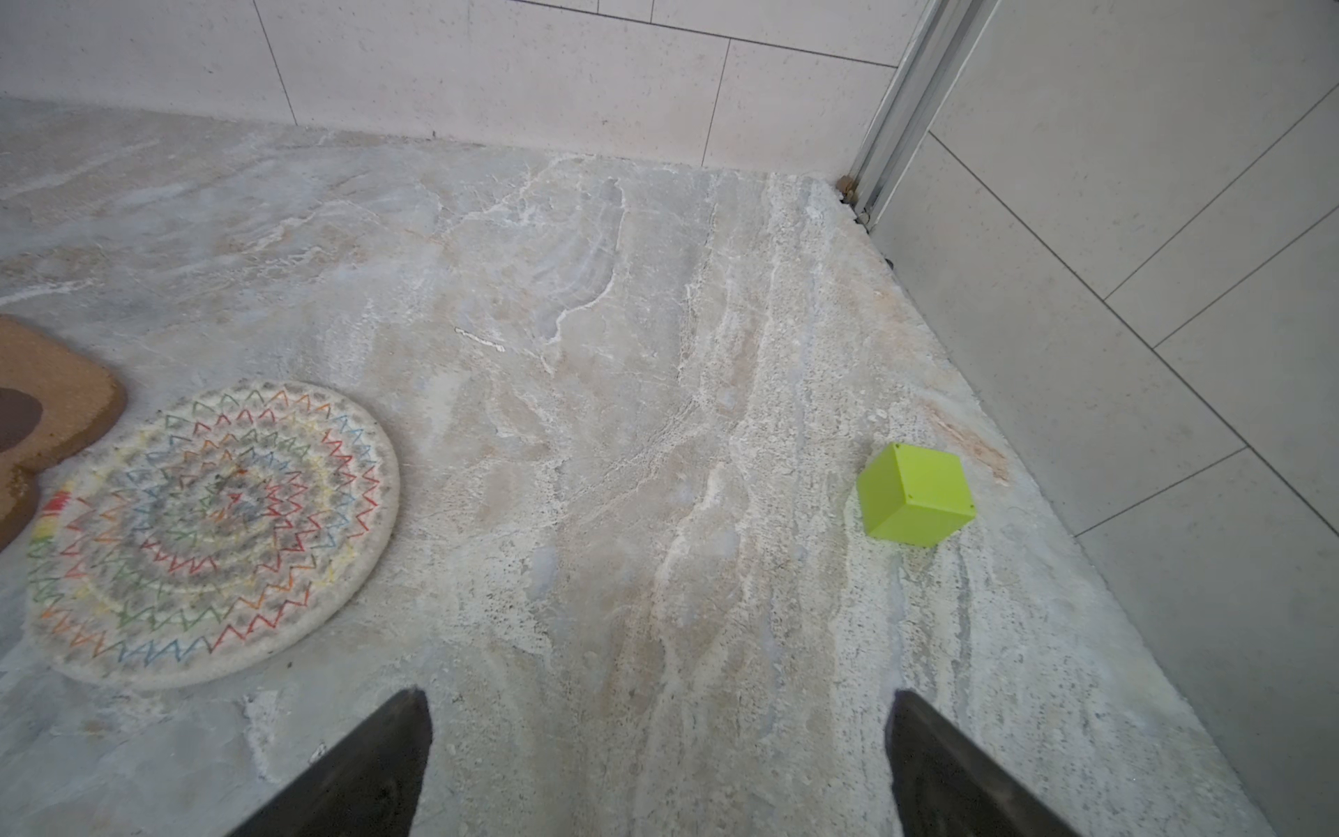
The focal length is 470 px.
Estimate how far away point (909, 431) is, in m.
0.251
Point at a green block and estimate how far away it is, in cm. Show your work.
Pixel: (913, 489)
Edge pixels: (907, 543), (925, 448)
Span in pixels = √((925 - 907)² + (543 - 448)²) = 97 px
Real span ≈ 3.9 cm
Depth = focal length × real span / span in pixels = 470 × 3.9 / 97 = 18.9 cm
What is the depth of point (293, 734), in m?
0.136
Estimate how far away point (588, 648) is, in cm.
16.4
